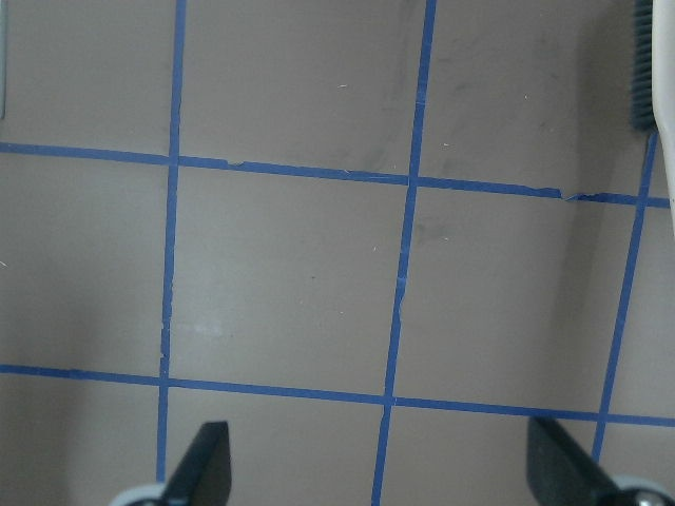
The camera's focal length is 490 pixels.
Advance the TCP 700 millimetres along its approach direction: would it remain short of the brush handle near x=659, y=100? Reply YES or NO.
NO
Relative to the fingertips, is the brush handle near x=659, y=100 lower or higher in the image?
In the image, the brush handle near x=659, y=100 appears higher than the fingertips.
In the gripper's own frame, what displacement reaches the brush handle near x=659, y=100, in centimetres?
Move the gripper 27.3 centimetres right, 16.6 centimetres up and 29.8 centimetres forward.
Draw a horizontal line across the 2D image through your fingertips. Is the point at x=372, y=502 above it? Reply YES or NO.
NO.
